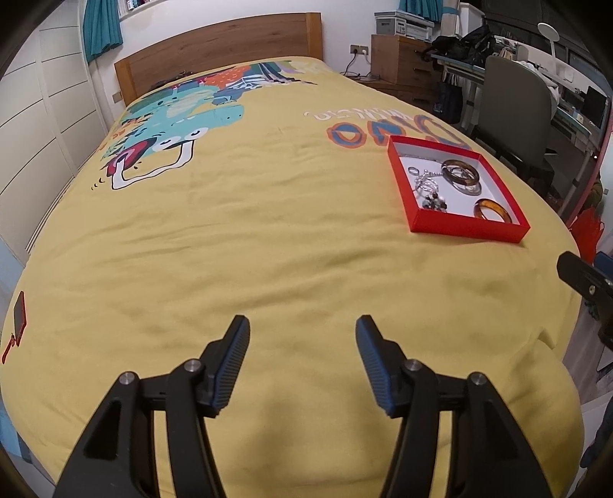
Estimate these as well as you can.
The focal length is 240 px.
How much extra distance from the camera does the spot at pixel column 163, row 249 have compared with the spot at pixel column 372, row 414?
Approx. 4.9 inches

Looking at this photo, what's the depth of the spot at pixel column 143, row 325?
Approx. 8.4 inches

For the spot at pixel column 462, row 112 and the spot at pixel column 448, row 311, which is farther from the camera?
The spot at pixel column 462, row 112

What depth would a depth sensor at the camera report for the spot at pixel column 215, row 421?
Approx. 6.0 inches

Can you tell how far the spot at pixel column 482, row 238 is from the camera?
Approx. 9.9 inches

